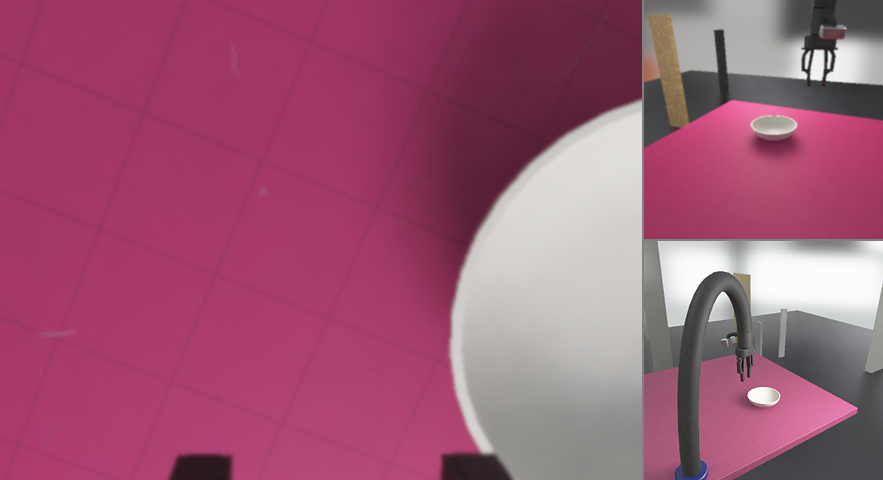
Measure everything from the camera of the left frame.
Q: Tell me the distance between point [592, 336] and point [548, 181].
(A) 9.9 in
(B) 2.3 in
(C) 20.5 in
(D) 4.8 in
A: B
Q: the depth at point [45, 135]?
(A) 28.0 in
(B) 10.8 in
(C) 17.4 in
A: B
Q: What's the camera depth reading for point [358, 153]?
(A) 11.2 in
(B) 18.3 in
A: A
Q: Estimate the distance that separates point [343, 89] and point [358, 153].
A: 0.8 in
